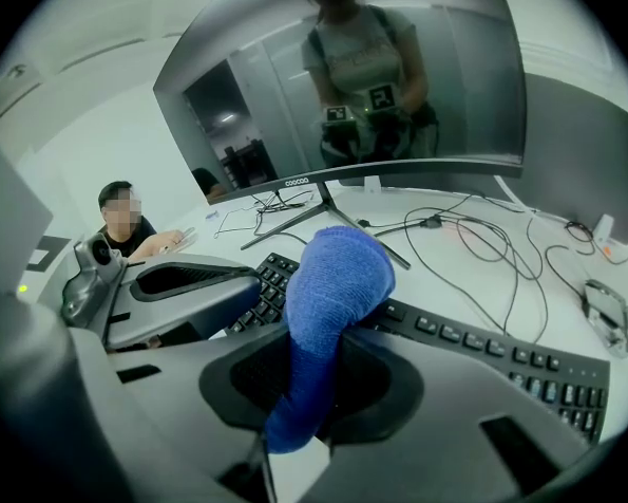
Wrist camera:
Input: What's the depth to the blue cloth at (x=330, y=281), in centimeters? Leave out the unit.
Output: 8.3
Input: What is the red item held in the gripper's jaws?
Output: The item held in the gripper's jaws is blue, not red, and looks like a piece of fabric.
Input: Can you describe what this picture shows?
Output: A gripper holds a blue fabric item above a black keyboard on a white desk, with a monitor, loose cables and a seated person with a blurred face in the background.
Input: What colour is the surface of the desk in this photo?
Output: The desk has a white surface.
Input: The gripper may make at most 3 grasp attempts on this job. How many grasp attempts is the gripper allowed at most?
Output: It is allowed at most 3 grasp attempts.
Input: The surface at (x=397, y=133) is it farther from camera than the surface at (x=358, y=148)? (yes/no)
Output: no
